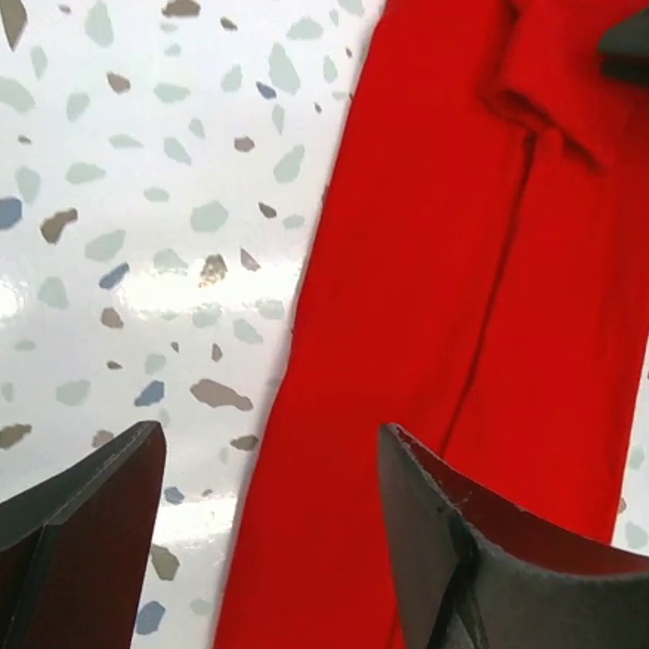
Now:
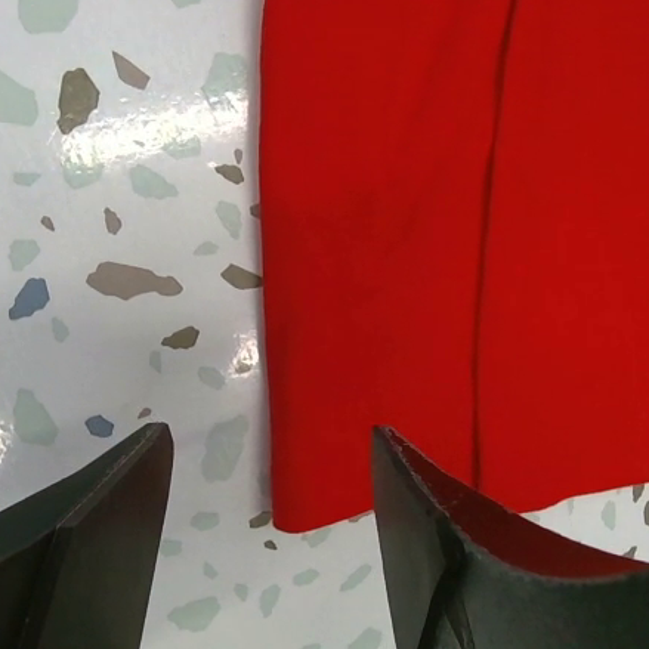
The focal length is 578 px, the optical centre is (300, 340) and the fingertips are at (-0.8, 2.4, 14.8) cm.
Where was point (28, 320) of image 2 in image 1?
[146, 408]
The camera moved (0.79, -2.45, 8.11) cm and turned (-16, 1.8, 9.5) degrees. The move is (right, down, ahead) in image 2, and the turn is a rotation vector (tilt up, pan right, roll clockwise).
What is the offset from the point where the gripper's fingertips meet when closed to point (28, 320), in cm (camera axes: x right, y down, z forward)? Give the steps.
Match in image 1: (146, 408)
Lens distortion: small
Without the rotation = (146, 408) rotated by (16, -1.8, -9.5) degrees = (126, 273)
Disparity in x = 126 - 28 = 98 px
Pixels from centre = 126 - 300 = -174 px
Depth = (focal length * move right - pixels from centre * move ahead) / disparity = (578 * 0.79 - (-174) * 8.11) / 98 = (456.62 - (-1411.14)) / 98 = 1867.76 / 98 = 19.1 cm
Right of the camera = (x - centre x) * depth / focal length = (28 - 300) * 19.1 / 578 = -9.0 cm
Down from the camera = (y - centre y) * depth / focal length = (320 - 340) * 19.1 / 578 = -0.7 cm
From the fingertips = (right, down, depth) - fingertips = (-9.0, -0.7, 19.1) - (-0.8, 2.4, 14.8) = (-8.2, -3.1, 4.3) cm
Would the fingertips close on that exact spot? no
